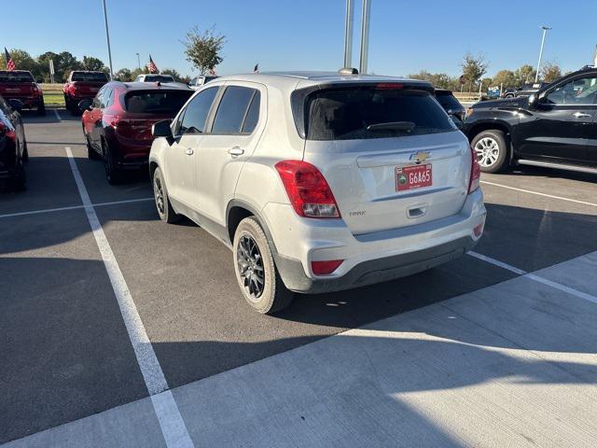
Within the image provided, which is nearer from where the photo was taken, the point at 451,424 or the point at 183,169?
the point at 451,424

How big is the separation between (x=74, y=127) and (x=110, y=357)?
52.2 ft

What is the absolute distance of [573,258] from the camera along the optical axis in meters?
4.61

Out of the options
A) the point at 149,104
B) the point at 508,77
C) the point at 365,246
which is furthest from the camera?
the point at 508,77

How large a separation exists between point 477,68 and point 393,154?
48043 millimetres

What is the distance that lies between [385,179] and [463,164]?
0.82 m

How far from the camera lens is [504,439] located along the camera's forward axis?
7.57 ft

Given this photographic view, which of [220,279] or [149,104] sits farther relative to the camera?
[149,104]

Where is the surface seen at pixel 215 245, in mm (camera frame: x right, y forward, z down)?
(-929, 5000, 244)

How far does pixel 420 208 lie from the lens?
10.4ft

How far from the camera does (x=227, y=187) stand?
143 inches

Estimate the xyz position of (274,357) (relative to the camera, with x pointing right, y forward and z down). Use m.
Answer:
(-0.16, 2.97, 0.88)

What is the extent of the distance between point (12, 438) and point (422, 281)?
3199 mm

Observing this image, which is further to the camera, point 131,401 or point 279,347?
point 279,347

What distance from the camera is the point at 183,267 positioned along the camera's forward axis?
14.5 ft

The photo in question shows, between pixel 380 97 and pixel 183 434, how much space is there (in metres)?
2.48

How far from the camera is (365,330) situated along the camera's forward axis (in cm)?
330

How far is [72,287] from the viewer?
3.97 meters

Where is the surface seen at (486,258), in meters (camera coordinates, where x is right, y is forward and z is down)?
(1.93, 4.61, 0.35)

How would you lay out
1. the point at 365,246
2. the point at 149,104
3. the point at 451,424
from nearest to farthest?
the point at 451,424, the point at 365,246, the point at 149,104

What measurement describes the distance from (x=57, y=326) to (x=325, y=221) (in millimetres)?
2154

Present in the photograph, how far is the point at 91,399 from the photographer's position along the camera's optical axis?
2572 millimetres

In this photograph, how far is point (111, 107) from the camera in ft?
24.6
